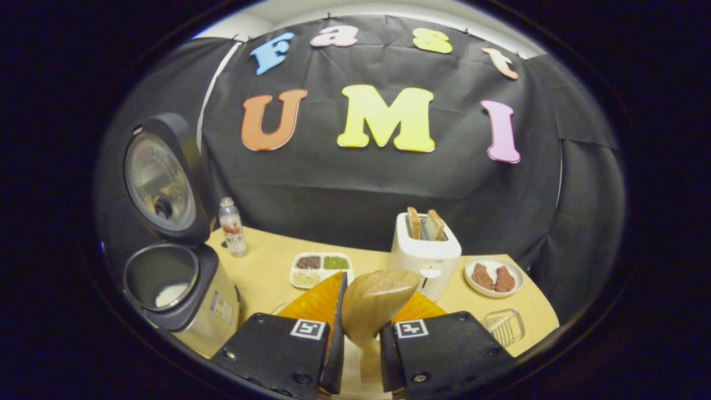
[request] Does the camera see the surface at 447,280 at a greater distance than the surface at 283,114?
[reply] no
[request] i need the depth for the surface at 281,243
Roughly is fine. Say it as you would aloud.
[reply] twenty-three inches
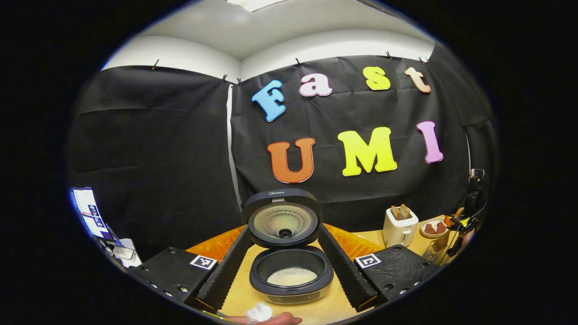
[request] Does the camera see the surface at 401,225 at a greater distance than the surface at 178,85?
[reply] no
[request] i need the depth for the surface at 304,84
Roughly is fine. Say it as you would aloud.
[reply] thirty-five inches
